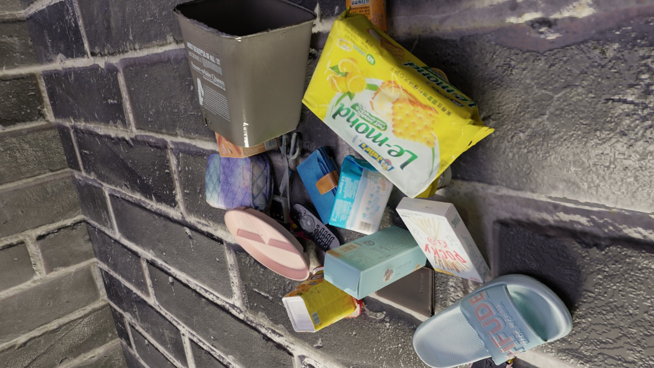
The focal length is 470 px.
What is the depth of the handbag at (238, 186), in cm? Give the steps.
Edge pixels: (204, 182), (272, 182)
Physical span ~ 15.6 cm
Apparent span = 272 - 204 = 68 px
Depth = focal length * physical span / apparent span = 470 * 15.6 / 68 = 107.8 cm
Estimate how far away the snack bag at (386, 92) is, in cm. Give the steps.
Edge pixels: (335, 19), (476, 143)
Physical span ~ 24.8 cm
Apparent span = sqrt((476 - 335)**2 + (143 - 19)**2) = 188 px
Depth = focal length * physical span / apparent span = 470 * 24.8 / 188 = 62.0 cm
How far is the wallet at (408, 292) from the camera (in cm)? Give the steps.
Edge pixels: (375, 292), (433, 292)
Physical span ~ 10.3 cm
Apparent span = 433 - 375 = 58 px
Depth = focal length * physical span / apparent span = 470 * 10.3 / 58 = 83.5 cm
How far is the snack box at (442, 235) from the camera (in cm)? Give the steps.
Edge pixels: (403, 198), (483, 282)
Physical span ~ 16.9 cm
Apparent span = sqrt((483 - 403)**2 + (282 - 198)**2) = 116 px
Depth = focal length * physical span / apparent span = 470 * 16.9 / 116 = 68.5 cm
